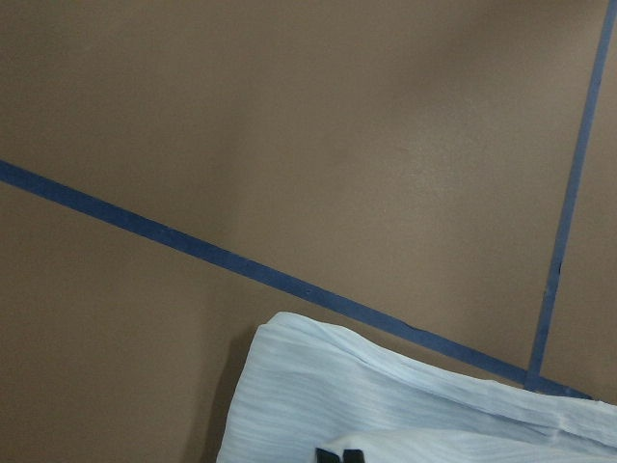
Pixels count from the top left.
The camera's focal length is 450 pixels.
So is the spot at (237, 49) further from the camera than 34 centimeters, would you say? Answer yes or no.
No.

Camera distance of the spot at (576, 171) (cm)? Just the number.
33.3

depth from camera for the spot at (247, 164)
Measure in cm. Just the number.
26.3

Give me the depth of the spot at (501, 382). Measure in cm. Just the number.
29.2

